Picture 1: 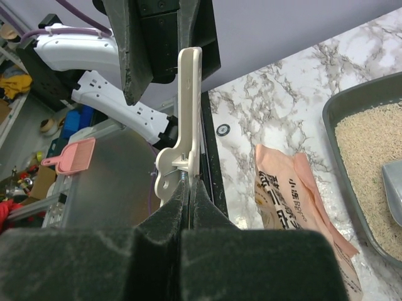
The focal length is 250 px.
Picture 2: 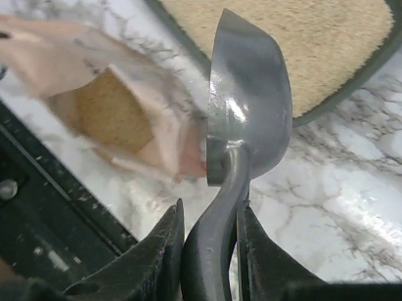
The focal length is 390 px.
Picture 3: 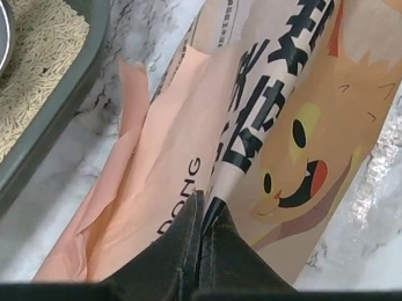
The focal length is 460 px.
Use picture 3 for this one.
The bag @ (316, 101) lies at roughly 18 cm from the camera.
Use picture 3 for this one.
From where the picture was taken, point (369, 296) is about 3 cm away.
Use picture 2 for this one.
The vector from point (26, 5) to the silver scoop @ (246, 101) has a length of 56 cm.
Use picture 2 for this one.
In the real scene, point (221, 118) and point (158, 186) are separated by 37 cm, point to point.
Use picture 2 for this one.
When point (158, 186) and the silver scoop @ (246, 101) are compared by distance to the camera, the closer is the silver scoop @ (246, 101).
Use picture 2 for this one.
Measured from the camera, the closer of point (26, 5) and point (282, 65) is point (282, 65).
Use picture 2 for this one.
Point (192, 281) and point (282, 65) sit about 11 cm from each other.
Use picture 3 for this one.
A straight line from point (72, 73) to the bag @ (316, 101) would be 13 cm long.
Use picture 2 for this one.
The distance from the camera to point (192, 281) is 11 cm.
